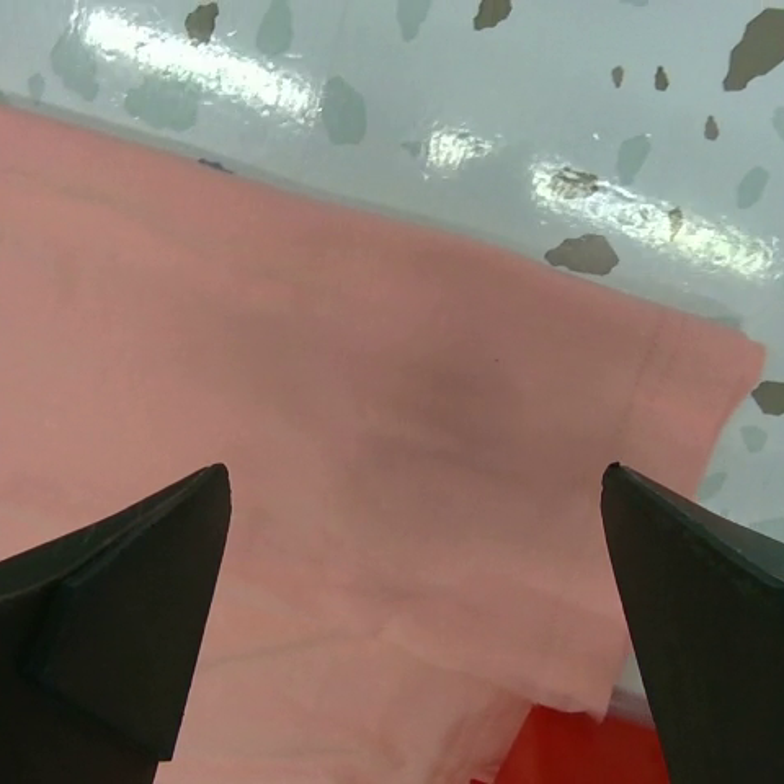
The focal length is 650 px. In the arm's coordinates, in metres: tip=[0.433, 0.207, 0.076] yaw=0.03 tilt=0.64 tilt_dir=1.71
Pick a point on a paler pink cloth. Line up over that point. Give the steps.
Paler pink cloth: pixel (423, 396)
Going straight down, the gripper lands at: (431, 410)
Gap right in the picture: about -0.002 m
Gap up in the picture: about 0.005 m
Picture right, in the arm's axes = (cos(yaw), sin(yaw)) = (cos(0.03), sin(0.03)) = (1.000, 0.030)
Picture up, in the arm's axes = (-sin(yaw), cos(yaw)) = (-0.030, 1.000)
Move = gap right * picture right + gap up * picture up = -0.002 * (1.000, 0.030) + 0.005 * (-0.030, 1.000) = (-0.002, 0.005) m
New position = tip + move = (0.433, 0.207) + (-0.002, 0.005) = (0.431, 0.212) m
Distance to move = sqrt((-0.002)^2 + 0.005^2) = 0.005 m
Lined up before the move (within 0.02 m)? 0.005 < 0.02, so yes
